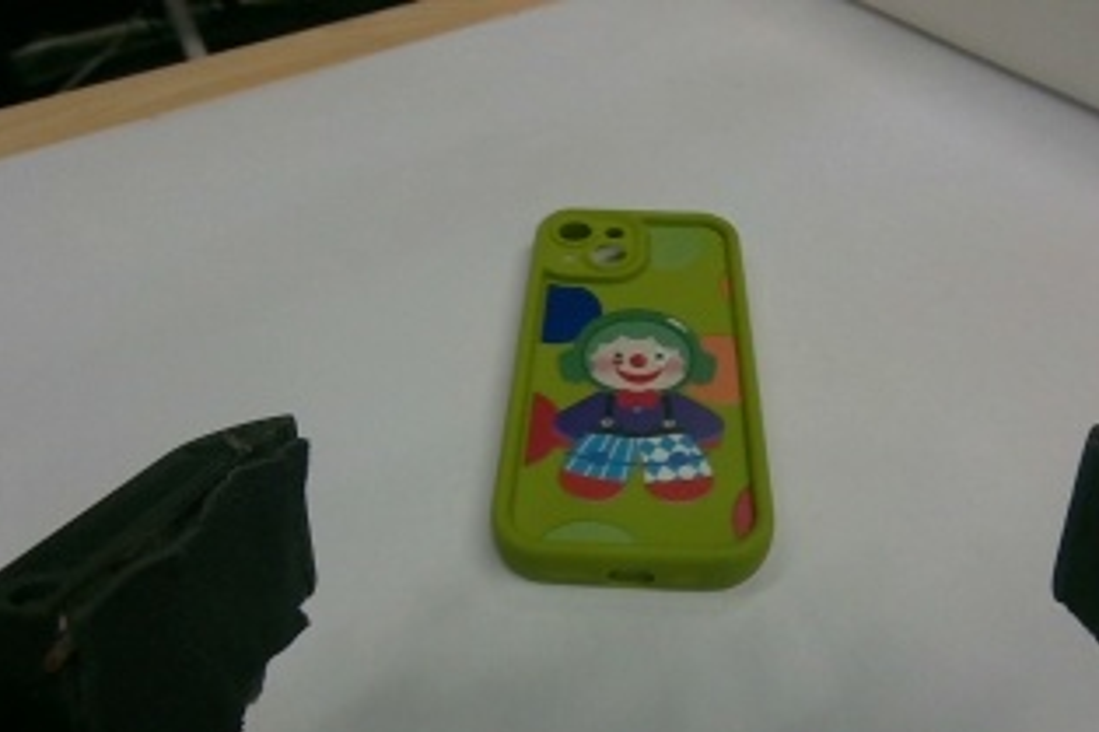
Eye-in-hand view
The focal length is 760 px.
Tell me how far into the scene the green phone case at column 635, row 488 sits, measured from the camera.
It's 20.8 cm away.

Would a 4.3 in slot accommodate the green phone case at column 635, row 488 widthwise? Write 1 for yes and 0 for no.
1

